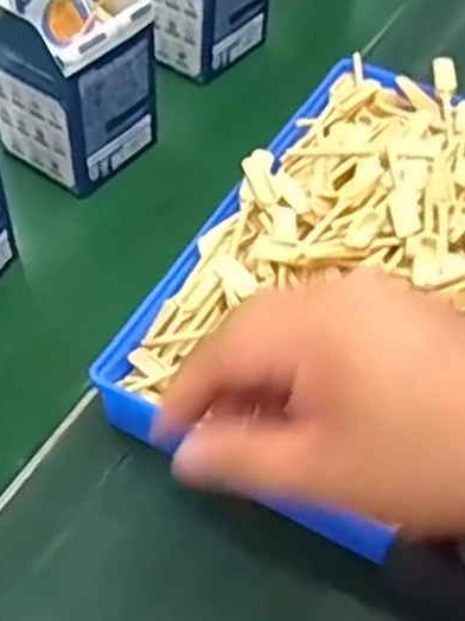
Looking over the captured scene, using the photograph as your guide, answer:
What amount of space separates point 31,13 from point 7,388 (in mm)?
261

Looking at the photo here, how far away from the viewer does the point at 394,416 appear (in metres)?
0.25

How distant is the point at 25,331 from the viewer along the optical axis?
1.997 feet

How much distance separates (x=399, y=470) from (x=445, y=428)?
0.02 metres

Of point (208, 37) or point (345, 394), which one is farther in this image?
point (208, 37)

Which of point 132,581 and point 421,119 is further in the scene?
point 421,119

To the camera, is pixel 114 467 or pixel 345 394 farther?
pixel 114 467

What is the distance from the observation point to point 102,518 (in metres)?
0.38

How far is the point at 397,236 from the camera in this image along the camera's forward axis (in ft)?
1.43

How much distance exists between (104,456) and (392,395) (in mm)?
190

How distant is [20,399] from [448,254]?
0.34 meters

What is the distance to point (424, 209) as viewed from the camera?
1.480ft

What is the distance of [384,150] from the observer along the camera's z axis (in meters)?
0.49

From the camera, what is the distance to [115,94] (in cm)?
53.7

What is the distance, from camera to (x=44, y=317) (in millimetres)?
616

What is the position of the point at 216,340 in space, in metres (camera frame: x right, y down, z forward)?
(-0.006, 0.011, 0.280)

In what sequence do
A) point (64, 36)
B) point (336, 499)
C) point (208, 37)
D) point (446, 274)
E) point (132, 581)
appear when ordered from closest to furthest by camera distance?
point (336, 499)
point (132, 581)
point (446, 274)
point (64, 36)
point (208, 37)

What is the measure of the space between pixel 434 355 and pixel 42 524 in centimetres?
22.0

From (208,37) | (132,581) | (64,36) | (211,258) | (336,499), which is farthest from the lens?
(208,37)

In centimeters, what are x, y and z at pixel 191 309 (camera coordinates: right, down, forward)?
(-2.3, 0.1, 44.5)

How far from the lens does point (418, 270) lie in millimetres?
419

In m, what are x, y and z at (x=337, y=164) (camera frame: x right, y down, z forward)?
(0.061, -0.083, 0.499)

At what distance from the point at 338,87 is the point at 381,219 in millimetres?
166
